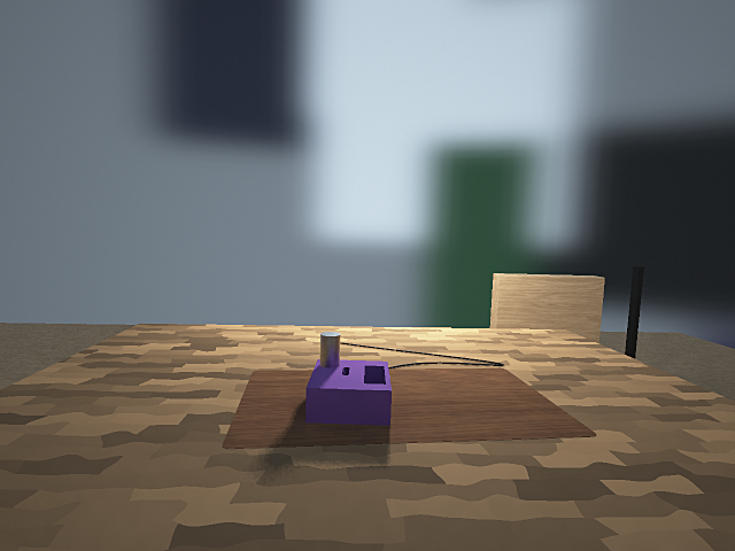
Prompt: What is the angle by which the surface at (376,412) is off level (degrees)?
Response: 90

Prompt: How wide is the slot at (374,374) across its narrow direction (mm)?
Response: 33

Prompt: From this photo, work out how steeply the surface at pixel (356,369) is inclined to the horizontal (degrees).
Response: 0

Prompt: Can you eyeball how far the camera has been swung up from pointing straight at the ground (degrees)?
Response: 84

